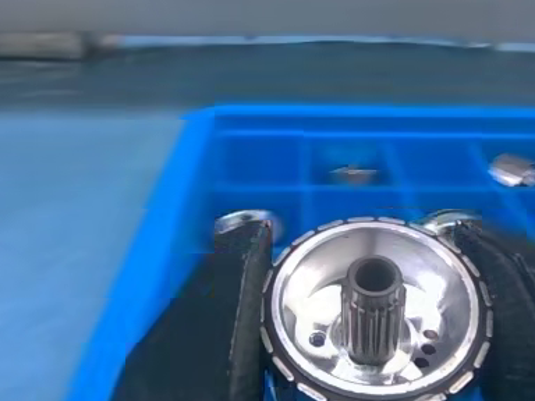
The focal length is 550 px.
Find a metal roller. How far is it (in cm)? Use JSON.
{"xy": [378, 357], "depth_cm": 7.9}
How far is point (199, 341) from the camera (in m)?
0.07
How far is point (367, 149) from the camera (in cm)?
33.6
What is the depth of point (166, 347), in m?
0.07
